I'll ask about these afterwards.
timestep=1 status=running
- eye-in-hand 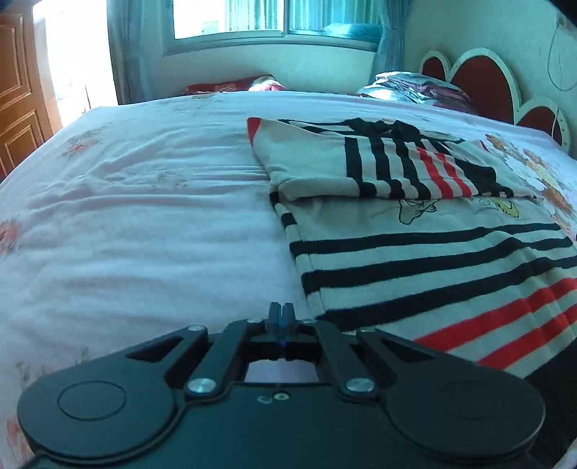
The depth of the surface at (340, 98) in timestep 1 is 58.7 cm.
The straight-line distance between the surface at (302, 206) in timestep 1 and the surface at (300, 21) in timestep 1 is 209.3 cm.
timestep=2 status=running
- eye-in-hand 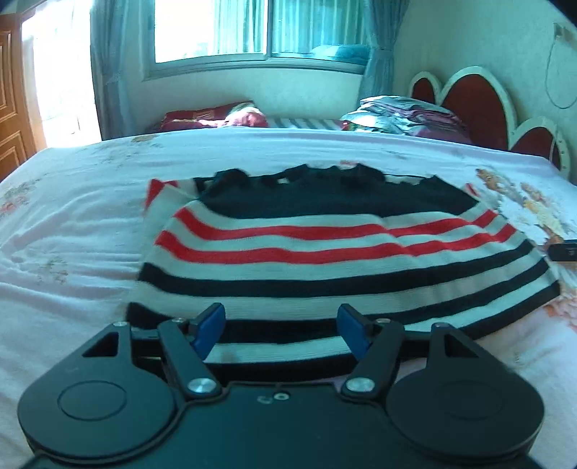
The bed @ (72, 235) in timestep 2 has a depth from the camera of 25.1 cm.
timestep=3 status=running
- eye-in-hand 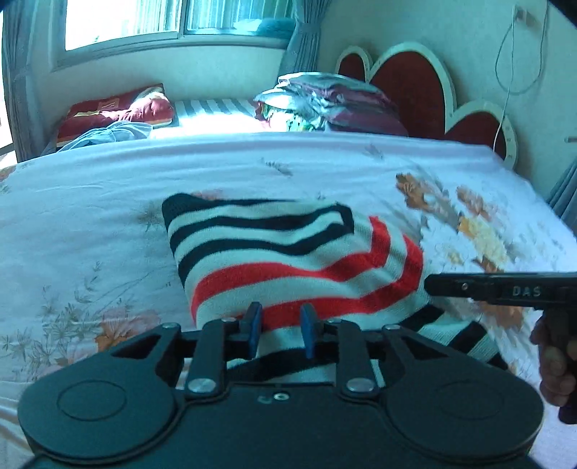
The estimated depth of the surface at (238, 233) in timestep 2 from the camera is 25.0 cm.
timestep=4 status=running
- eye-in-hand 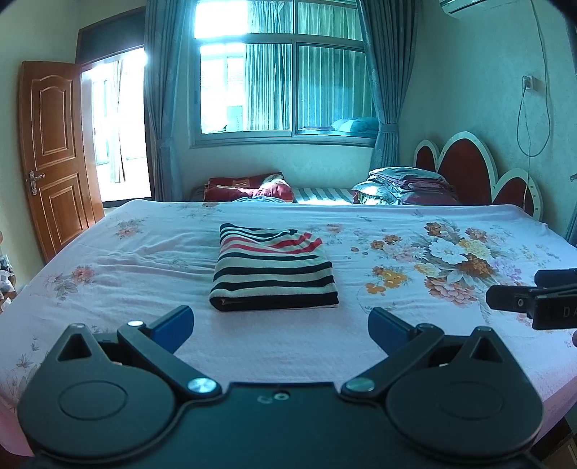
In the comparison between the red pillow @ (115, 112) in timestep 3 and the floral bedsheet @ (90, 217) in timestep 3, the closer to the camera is the floral bedsheet.
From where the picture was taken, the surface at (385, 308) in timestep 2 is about 19.4 cm away.
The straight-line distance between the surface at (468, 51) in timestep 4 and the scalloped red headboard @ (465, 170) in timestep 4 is 97.1 cm.
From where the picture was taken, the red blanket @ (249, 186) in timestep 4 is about 201.9 cm away.
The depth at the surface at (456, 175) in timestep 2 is 45.2 cm.
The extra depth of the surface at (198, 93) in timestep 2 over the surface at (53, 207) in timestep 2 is 131.4 cm.
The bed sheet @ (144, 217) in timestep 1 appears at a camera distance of 23.7 cm.
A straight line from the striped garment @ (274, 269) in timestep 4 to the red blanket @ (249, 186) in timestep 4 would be 162.0 cm long.
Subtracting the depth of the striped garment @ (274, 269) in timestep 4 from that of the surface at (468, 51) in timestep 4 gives 74.0 cm.
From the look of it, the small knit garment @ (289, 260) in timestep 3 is 21.6 cm from the camera.
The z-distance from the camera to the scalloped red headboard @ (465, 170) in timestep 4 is 153.7 cm.
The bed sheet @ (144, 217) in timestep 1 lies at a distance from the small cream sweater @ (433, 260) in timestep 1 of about 26.9 cm.
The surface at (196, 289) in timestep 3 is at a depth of 18.4 cm.
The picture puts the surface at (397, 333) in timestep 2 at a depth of 8.9 cm.
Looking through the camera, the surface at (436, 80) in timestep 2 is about 142.9 cm away.
